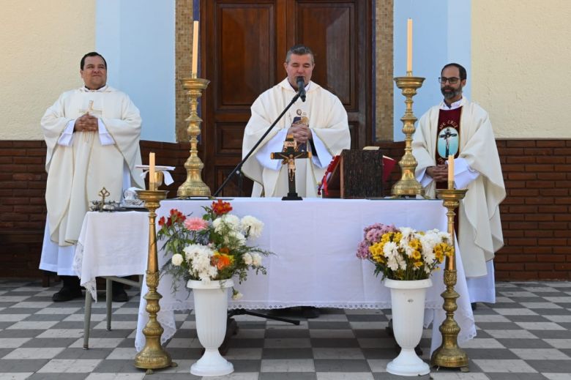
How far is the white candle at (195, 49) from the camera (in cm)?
473.4
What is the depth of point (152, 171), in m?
4.578
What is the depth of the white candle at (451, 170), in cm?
466.0
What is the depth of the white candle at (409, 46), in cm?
485.4
